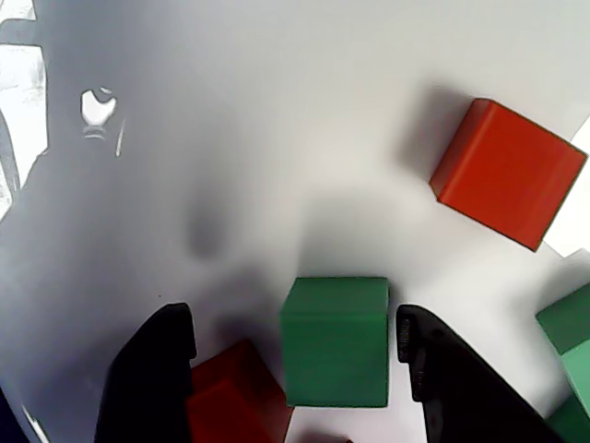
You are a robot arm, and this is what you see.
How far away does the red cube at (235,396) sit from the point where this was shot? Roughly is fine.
0.09 m
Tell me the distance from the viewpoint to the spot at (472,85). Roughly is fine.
0.10 m
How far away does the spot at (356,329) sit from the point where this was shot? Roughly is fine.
0.10 m
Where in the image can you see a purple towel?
I can't see the purple towel here.
